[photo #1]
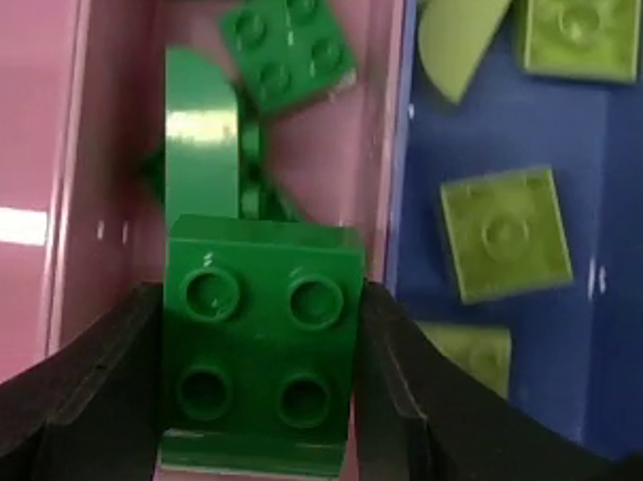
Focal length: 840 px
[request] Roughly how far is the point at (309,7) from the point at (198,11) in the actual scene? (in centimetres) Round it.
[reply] 4
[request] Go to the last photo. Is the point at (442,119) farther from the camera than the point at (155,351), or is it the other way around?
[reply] point at (442,119)
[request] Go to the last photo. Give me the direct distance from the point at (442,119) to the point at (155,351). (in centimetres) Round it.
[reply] 15
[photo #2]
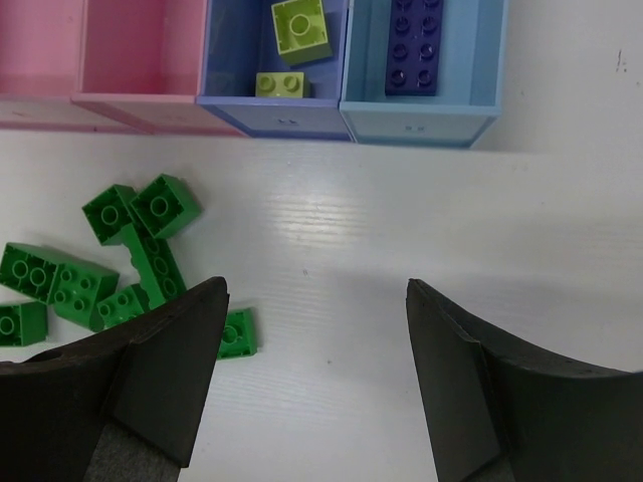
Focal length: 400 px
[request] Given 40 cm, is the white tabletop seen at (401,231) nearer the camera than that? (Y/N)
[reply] Y.
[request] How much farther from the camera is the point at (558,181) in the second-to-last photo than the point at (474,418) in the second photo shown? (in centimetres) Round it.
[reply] 18
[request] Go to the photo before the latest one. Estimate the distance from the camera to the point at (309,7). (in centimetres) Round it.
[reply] 23
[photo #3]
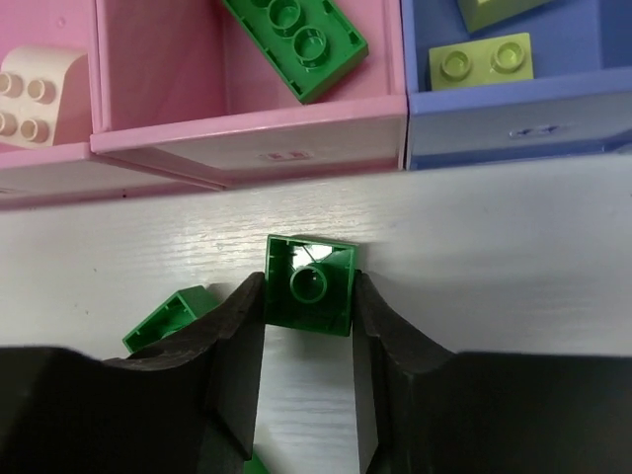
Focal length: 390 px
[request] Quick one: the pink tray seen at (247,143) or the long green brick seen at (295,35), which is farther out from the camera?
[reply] long green brick
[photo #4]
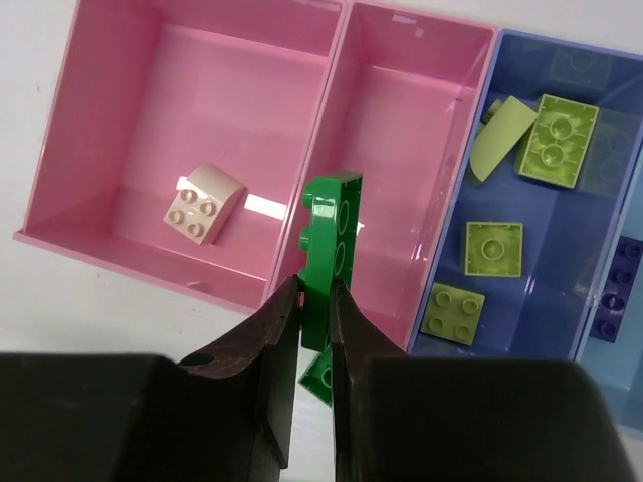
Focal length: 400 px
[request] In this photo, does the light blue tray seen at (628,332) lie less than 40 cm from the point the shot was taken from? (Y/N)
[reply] Y.
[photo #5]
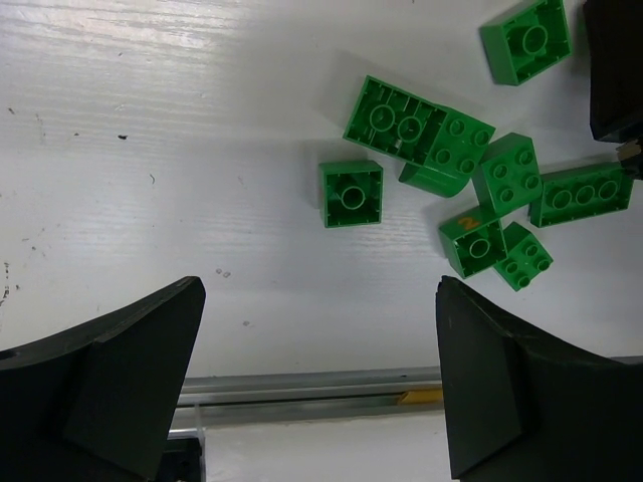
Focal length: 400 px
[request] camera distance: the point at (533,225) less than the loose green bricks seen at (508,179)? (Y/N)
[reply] N.
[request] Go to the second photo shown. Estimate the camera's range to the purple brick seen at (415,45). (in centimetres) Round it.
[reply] 24
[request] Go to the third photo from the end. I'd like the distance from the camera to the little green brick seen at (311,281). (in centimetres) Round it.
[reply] 14
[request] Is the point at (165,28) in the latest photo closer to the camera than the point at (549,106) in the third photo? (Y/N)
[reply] N.
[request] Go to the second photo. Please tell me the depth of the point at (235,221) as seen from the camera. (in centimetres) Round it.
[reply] 28
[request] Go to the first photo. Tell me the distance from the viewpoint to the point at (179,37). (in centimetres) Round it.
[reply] 25
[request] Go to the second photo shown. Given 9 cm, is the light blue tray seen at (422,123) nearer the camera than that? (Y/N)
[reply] N.
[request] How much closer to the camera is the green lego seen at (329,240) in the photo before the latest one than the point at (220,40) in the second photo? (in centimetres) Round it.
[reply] 8
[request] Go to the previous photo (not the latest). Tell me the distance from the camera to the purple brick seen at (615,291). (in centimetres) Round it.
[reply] 23
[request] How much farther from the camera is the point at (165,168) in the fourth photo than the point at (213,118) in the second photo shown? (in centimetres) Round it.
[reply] 5
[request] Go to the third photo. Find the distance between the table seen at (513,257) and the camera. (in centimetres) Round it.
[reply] 14
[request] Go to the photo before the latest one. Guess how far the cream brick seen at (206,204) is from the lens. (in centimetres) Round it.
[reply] 25
